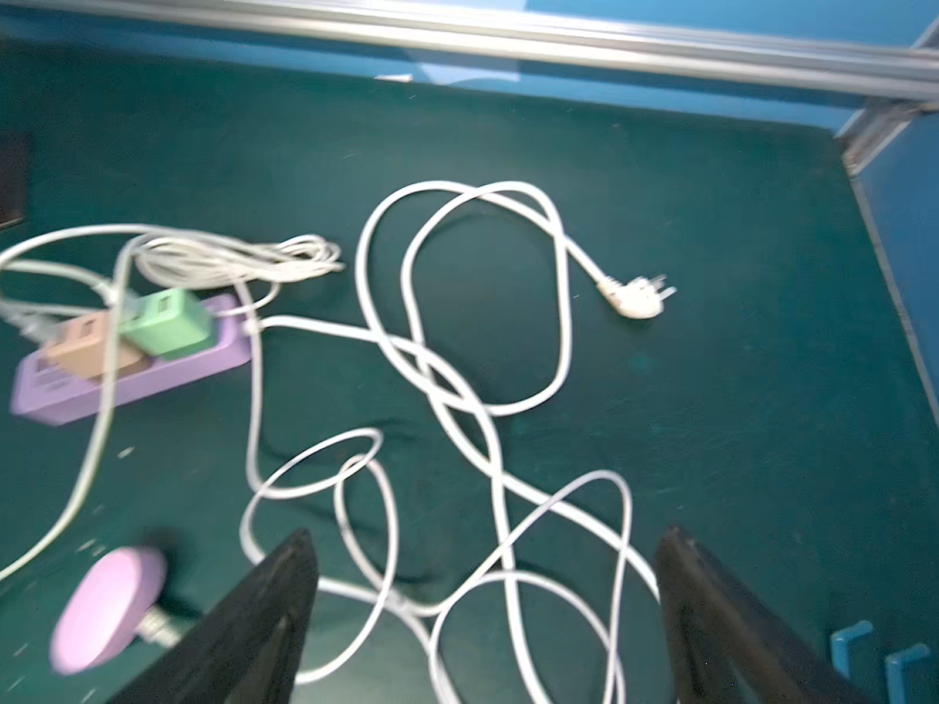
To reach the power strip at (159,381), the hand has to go left.
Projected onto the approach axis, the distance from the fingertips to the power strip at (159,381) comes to 20.3 cm.
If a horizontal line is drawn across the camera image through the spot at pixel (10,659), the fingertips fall above it.
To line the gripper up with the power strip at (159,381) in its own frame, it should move 26.1 cm left and 9.0 cm down.
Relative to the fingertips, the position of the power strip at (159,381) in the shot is higher.
